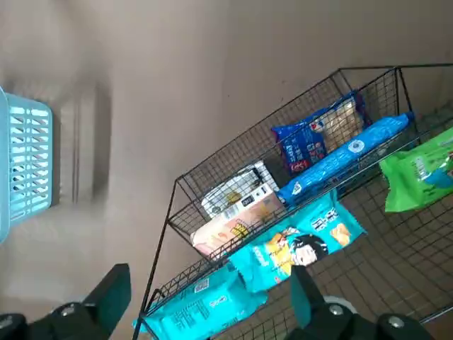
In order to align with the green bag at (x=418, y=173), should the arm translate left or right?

right

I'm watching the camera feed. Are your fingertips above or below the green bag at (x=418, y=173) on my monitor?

below

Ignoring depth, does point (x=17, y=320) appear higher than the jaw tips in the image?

no

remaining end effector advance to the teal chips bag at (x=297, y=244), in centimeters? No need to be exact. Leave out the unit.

9

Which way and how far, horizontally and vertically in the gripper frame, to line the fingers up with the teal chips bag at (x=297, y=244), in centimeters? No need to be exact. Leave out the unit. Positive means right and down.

7, 2

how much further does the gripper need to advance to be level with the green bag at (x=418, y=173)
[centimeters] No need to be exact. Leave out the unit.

8

